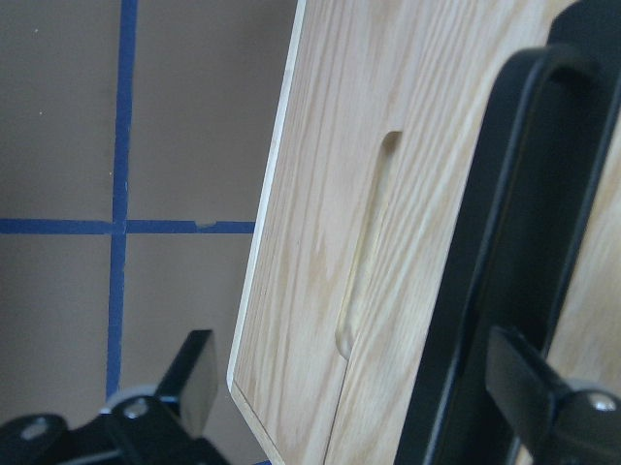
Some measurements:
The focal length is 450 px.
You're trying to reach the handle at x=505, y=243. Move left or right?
right

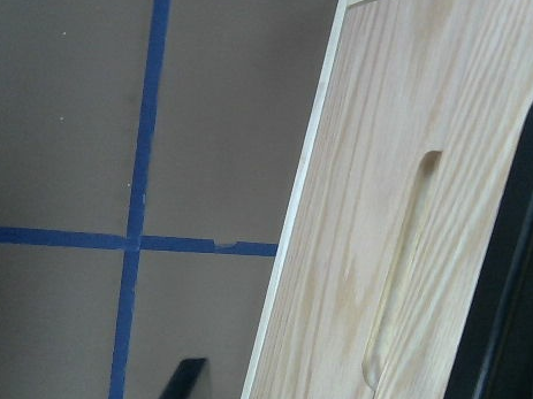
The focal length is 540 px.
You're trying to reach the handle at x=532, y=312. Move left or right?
right

